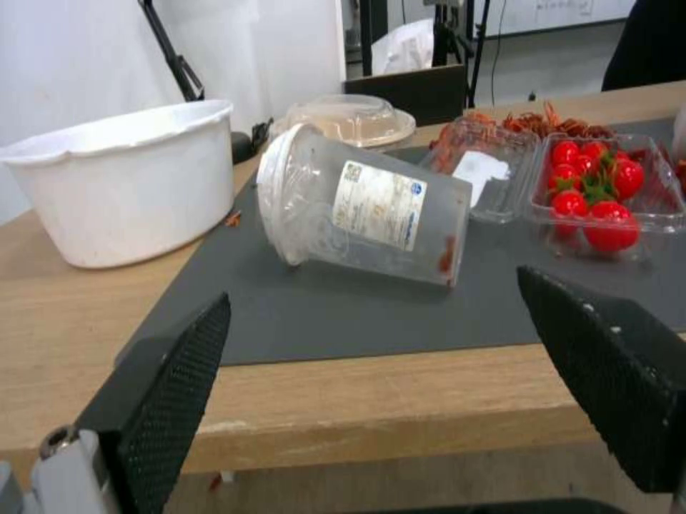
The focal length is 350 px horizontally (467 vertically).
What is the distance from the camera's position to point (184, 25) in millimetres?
716

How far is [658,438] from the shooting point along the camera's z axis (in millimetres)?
66

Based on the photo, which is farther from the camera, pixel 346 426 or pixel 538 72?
pixel 538 72

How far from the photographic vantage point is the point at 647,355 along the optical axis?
0.071 metres

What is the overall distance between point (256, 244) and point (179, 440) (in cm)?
27.4

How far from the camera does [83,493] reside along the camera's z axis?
61 mm

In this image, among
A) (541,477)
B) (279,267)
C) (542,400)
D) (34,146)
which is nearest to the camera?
(542,400)

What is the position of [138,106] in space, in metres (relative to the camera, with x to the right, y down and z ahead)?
(-0.441, -0.253, 0.763)

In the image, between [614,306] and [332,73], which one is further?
[332,73]

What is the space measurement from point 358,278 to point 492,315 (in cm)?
10.1

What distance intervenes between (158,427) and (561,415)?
179 mm

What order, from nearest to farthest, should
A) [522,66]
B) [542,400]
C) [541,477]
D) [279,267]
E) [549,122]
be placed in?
[542,400], [279,267], [549,122], [541,477], [522,66]

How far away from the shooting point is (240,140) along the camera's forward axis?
2.115ft

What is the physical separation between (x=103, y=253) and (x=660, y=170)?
1.671ft

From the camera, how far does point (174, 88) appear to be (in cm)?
75.0

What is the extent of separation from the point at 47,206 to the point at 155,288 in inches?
4.52

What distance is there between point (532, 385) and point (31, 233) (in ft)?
1.929

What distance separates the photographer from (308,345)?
9.01 inches

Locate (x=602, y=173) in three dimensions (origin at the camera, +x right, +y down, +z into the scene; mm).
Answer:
(240, -59, 319)

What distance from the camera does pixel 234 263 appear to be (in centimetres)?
32.9

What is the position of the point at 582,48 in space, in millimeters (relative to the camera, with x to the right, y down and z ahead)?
(1823, -1197, 2625)

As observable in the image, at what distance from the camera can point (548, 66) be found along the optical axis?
267.4 cm
